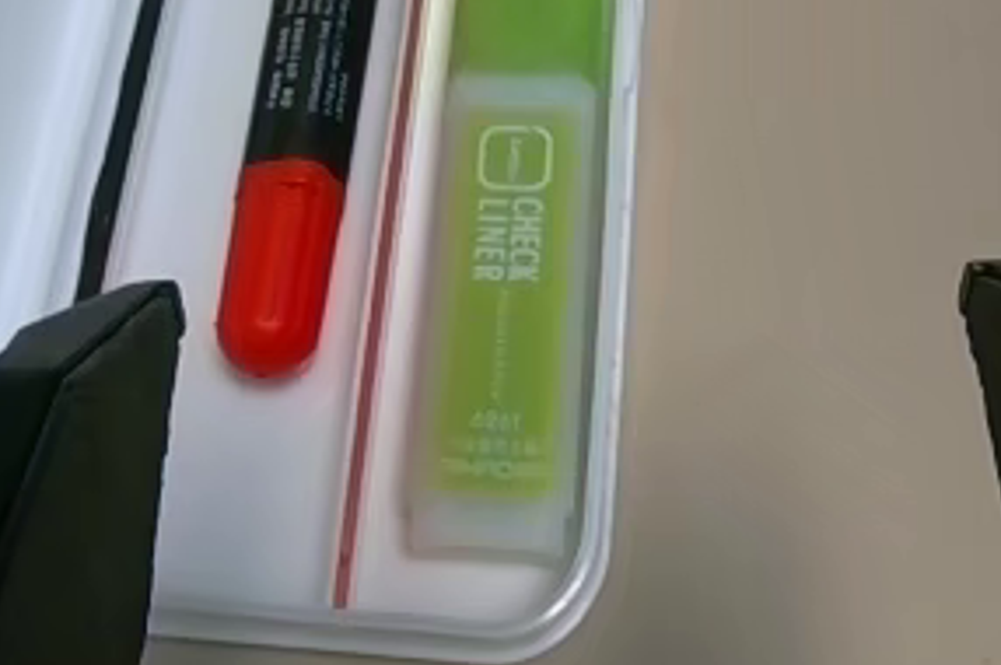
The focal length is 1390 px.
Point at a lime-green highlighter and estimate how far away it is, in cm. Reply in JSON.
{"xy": [495, 477], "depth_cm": 20.0}
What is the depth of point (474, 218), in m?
0.217
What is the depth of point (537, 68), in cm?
22.7
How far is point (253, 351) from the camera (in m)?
0.209
